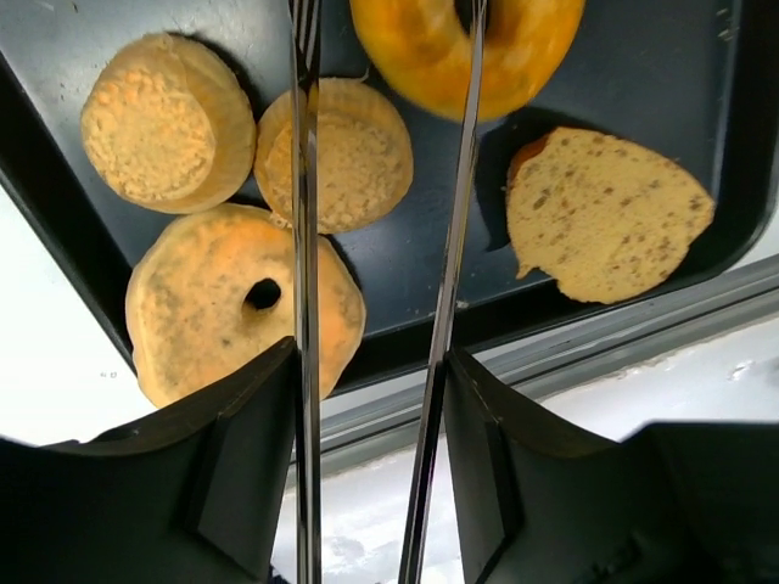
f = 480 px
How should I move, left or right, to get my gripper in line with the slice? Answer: right
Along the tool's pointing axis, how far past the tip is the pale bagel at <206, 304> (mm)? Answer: 48 millimeters
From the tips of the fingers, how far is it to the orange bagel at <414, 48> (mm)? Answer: 110 millimeters
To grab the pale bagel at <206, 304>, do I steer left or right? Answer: left
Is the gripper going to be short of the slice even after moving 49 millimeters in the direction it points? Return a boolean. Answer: true
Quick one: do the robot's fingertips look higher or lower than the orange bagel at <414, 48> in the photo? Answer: lower
